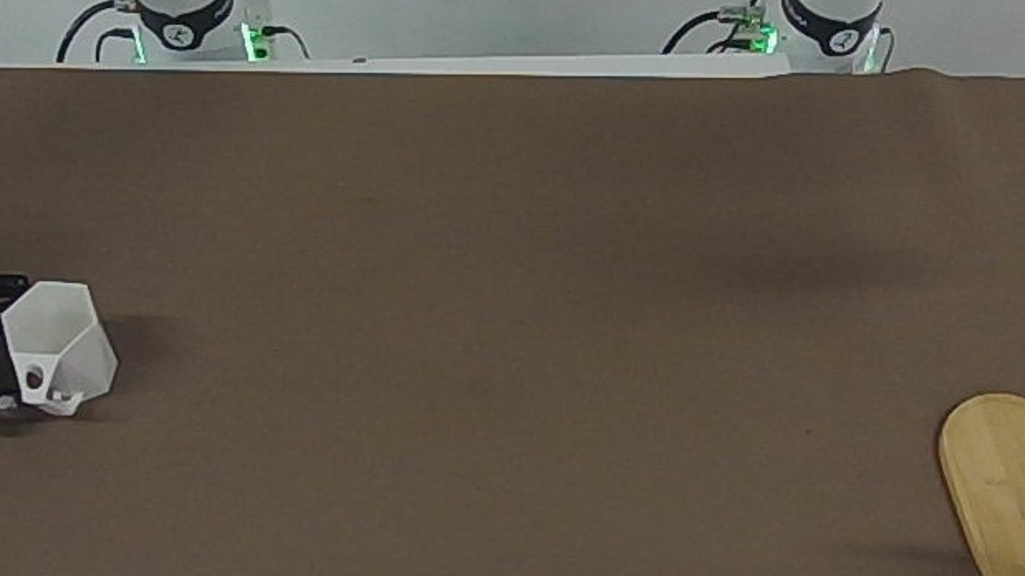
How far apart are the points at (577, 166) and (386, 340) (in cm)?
31.2
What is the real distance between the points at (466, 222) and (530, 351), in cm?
17.5
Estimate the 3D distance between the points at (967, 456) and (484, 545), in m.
0.454
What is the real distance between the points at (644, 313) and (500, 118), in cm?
31.1
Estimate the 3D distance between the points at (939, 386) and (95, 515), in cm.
80.4
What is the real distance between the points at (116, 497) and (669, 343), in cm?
54.4
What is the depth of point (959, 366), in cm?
101.2
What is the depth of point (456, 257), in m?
1.081
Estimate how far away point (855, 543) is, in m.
0.907
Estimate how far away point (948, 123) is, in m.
1.195
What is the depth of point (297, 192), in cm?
113.4
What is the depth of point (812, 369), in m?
1.012
